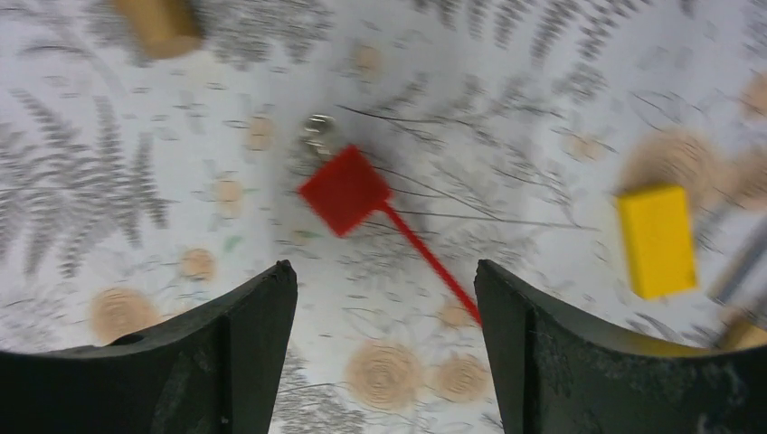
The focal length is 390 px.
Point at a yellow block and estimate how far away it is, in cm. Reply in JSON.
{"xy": [653, 214], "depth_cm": 17.6}
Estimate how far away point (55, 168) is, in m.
0.200
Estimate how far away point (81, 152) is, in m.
0.198
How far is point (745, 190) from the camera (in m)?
0.183
